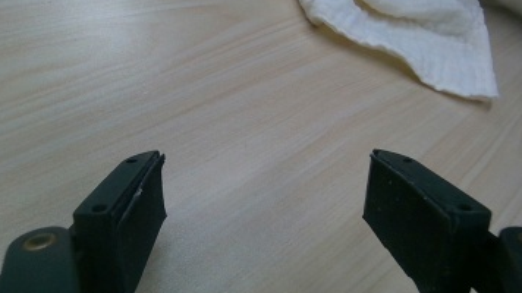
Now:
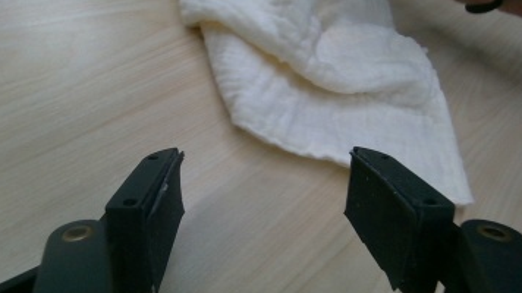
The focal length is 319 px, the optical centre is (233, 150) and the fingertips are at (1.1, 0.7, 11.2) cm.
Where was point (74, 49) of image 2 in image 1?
[155, 38]
